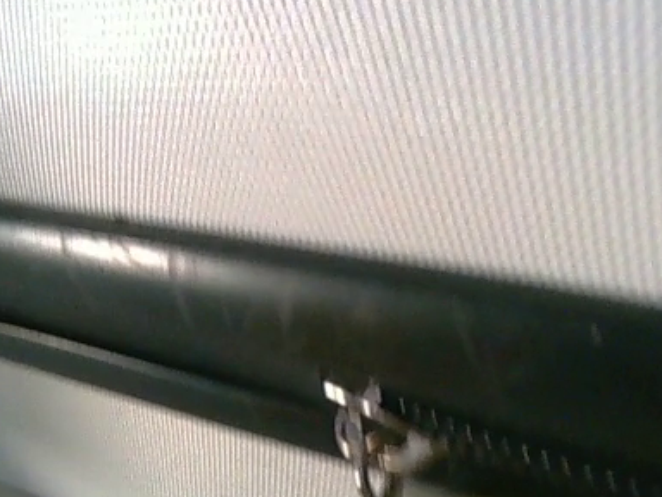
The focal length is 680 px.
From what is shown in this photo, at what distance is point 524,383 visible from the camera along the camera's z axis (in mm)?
76

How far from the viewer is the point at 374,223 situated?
78mm

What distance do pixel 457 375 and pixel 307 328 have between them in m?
0.020

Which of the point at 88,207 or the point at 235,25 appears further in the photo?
the point at 88,207

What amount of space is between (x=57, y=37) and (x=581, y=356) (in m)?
0.073

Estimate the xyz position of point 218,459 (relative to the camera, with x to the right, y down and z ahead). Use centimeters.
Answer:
(-2.0, 3.8, 11.9)

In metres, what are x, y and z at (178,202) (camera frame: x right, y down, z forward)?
(-0.020, -0.006, 0.090)

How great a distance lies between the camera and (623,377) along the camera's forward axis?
0.233ft

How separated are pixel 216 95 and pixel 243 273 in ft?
0.076

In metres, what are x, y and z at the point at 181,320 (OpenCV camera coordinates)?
(-0.022, 0.011, 0.098)

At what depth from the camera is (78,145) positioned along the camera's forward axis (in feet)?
0.304

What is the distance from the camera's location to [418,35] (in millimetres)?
66

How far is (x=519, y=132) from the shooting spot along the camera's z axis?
67 mm

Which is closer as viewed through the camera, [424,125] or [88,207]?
[424,125]

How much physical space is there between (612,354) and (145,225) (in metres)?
0.062

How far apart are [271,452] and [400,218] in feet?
0.172

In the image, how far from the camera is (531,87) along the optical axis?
0.066m

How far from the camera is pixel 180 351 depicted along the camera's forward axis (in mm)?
104

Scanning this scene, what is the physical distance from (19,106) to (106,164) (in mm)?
16

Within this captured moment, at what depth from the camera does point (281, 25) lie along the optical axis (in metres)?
0.071

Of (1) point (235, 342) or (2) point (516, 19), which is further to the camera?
(1) point (235, 342)
